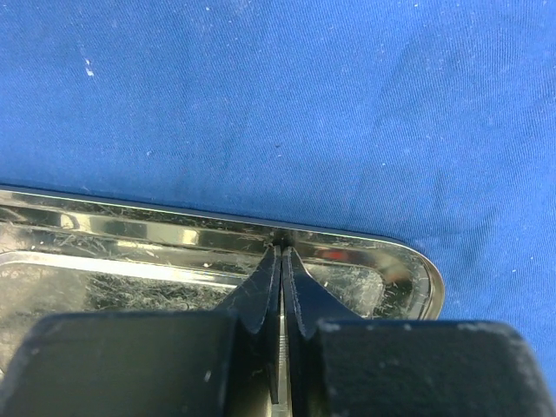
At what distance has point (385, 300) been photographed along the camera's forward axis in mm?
160

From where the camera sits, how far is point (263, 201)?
134mm

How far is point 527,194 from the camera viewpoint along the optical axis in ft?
0.444

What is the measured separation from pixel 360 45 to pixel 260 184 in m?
0.059

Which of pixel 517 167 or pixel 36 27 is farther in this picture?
pixel 517 167

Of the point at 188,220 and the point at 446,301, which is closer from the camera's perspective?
the point at 188,220

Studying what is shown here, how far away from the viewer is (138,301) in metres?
0.158

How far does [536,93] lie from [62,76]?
0.162 metres

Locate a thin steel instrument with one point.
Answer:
(283, 347)

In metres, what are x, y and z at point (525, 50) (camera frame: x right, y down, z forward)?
(0.080, -0.054, 0.112)

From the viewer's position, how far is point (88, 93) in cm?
11.4

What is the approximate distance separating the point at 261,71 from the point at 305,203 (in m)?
0.051

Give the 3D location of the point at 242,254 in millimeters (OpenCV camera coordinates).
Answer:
(-18, 17, 147)

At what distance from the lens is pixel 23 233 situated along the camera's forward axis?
14.1 centimetres

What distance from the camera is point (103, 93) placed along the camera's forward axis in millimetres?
115

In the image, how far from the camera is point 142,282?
15.3cm

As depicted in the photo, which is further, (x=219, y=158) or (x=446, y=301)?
(x=446, y=301)

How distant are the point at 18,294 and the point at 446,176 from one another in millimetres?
194
